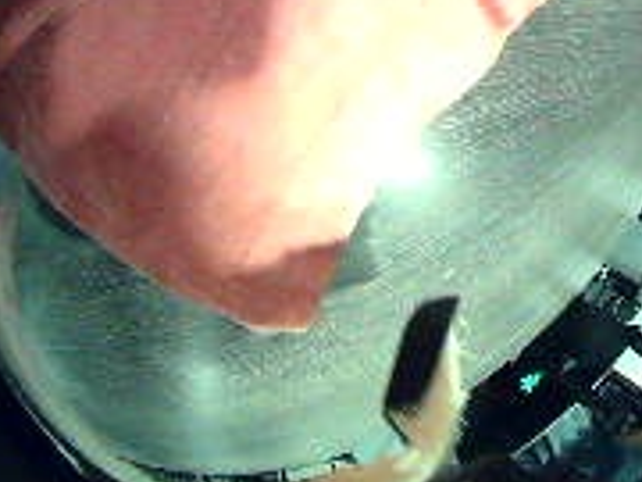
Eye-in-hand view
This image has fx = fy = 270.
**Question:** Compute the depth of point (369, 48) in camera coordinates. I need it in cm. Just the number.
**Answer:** 4.7

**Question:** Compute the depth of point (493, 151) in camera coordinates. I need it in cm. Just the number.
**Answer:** 7.0

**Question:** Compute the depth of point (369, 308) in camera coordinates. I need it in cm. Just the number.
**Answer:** 9.6

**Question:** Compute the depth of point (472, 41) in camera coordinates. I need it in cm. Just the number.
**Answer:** 4.7

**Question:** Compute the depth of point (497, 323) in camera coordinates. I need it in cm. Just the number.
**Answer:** 13.9

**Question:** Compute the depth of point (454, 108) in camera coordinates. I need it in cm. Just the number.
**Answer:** 6.0

